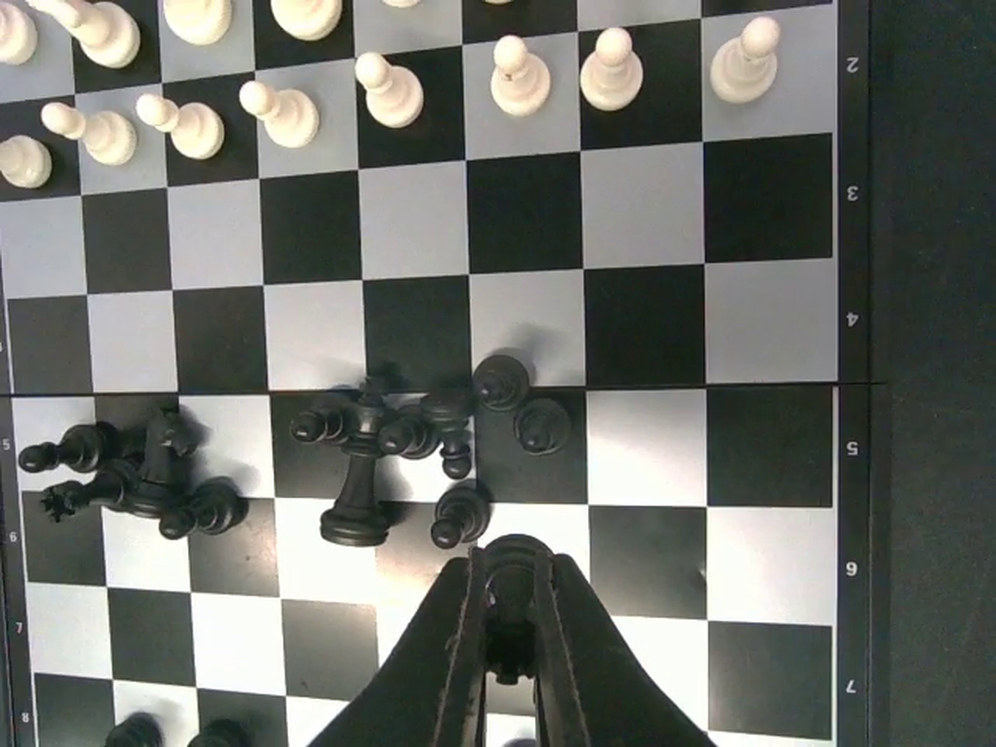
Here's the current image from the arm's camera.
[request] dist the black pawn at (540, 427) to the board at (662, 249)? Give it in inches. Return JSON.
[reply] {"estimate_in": 2.3}
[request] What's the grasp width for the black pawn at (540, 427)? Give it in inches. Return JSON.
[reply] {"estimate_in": 0.6}
